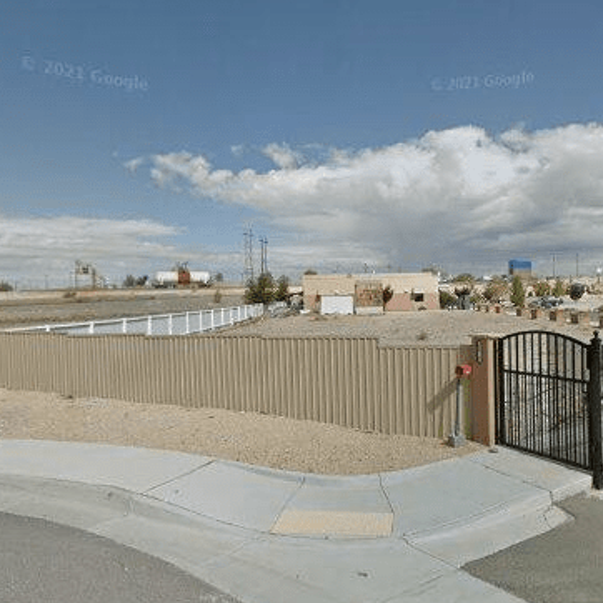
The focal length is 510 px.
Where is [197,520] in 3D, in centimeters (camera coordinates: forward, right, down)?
(521, -96, 215)

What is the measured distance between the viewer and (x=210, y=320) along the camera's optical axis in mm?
27346

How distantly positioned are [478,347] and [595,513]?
2622 mm

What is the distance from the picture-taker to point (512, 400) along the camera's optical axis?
6758 mm

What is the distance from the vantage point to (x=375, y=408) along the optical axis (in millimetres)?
7896

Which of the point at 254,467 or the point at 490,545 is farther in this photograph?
the point at 254,467

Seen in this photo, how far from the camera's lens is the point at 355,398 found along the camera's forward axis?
810cm

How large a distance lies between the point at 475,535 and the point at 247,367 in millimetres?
5578

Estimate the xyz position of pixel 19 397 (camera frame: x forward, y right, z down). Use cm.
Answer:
(1216, -595, 211)

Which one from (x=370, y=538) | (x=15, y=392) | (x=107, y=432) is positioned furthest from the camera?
(x=15, y=392)

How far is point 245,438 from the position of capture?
25.6 feet

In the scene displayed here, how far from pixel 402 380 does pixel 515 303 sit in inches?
1200

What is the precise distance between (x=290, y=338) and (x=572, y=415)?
4.74 metres

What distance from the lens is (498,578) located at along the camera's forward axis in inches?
149

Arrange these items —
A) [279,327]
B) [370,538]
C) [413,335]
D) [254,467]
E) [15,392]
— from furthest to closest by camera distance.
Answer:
[279,327]
[413,335]
[15,392]
[254,467]
[370,538]

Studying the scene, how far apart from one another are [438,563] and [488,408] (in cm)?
308

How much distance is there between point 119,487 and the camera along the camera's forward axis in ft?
19.8

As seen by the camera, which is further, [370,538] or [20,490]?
[20,490]

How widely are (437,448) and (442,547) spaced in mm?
2560

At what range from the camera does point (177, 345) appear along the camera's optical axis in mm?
10365

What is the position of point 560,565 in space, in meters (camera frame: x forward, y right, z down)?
(3.88, 2.11, 2.15)

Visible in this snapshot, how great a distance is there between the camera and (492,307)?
38423 millimetres

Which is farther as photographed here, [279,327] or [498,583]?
[279,327]
